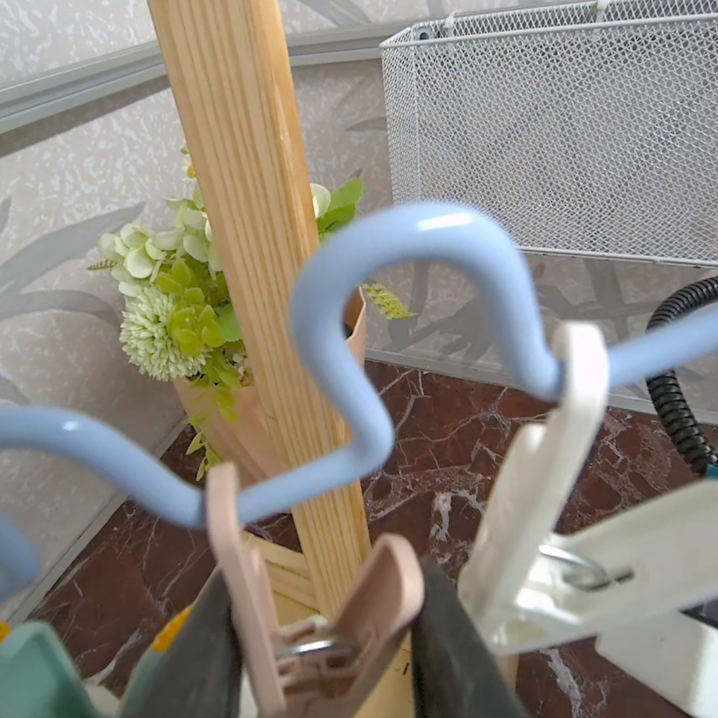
side shift to align with the pink clip near (x=377, y=599) = right by 0.7 centimeters
